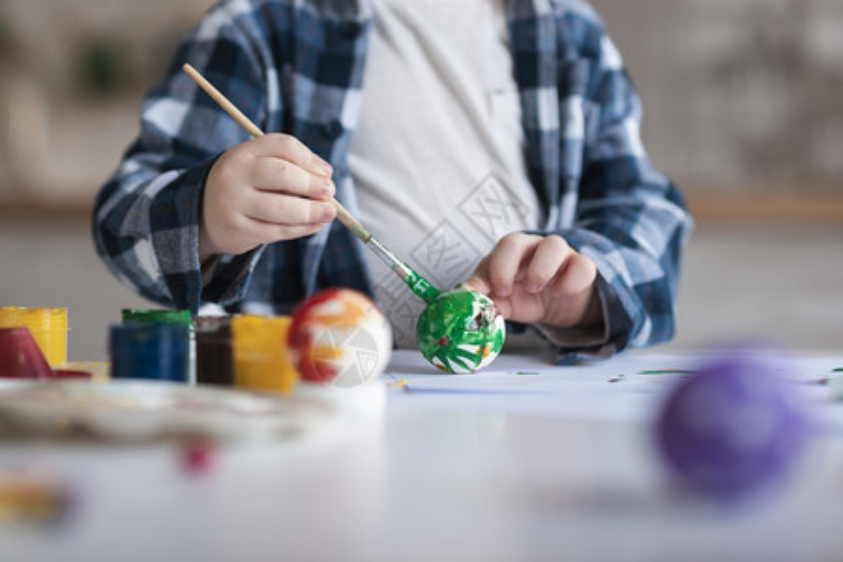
What is the Euclidean distance between the yellow paint jar near 263,353 and the paintbrush near 341,210 in centimeters? Number only.
Answer:
16.2
What's farther from the viewpoint: the paint jar near 148,351 or the paintbrush near 341,210?
Answer:
paintbrush
Which is more close to camera, the yellow paint jar near 263,353 or the patterned easter egg near 733,426?
Answer:
patterned easter egg
Length of the yellow paint jar near 263,353 in centimeters? Number only.
Answer:
3.9
How about the patterned easter egg near 733,426, does it exceed 6.4 cm across? Write 1 for yes and 0 for no.
Answer:
0
Could you tell me how long the paintbrush near 341,210 is in the real world in centimeters? Number only.
Answer:
20.5
